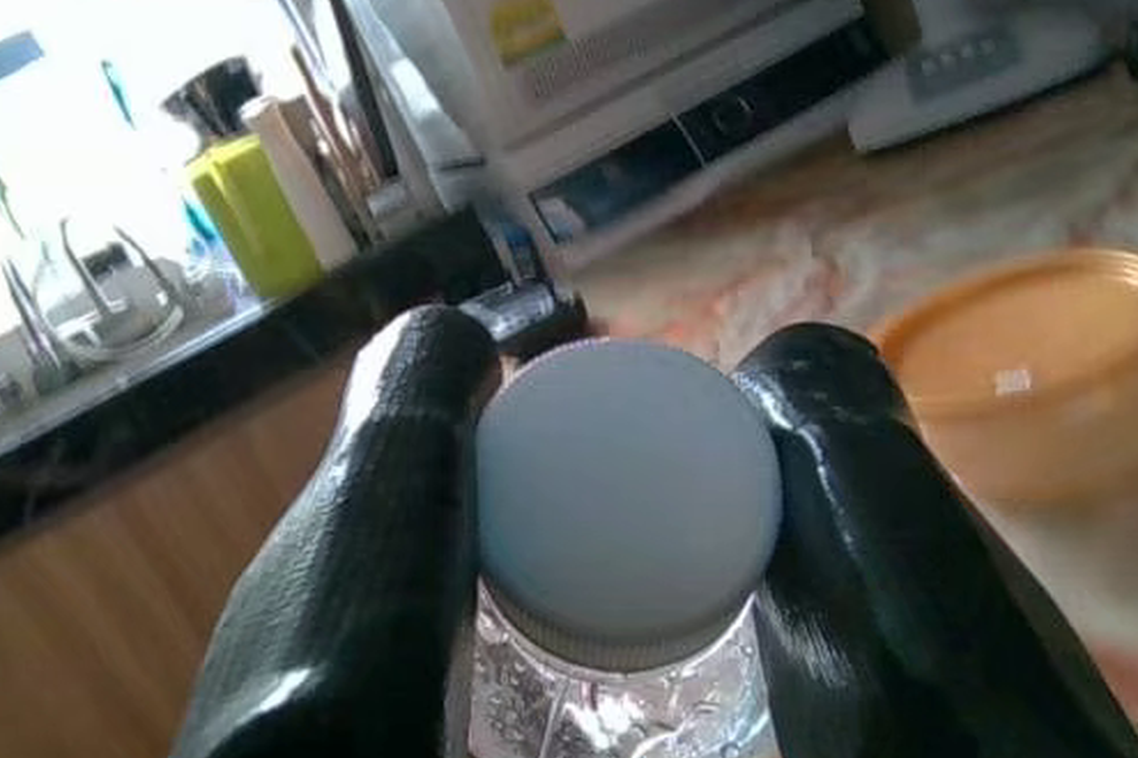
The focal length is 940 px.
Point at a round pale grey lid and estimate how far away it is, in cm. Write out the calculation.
Location: (631, 476)
Endpoints: (625, 342), (634, 668)
Span in pixels = √((634 - 625)² + (668 - 342)²) = 326 px
Actual span ≈ 2.8 cm
Depth = focal length · actual span / span in pixels = 940 · 2.8 / 326 = 8.1 cm
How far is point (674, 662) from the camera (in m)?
0.079
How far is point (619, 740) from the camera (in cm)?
9.9
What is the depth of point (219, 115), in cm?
125.8
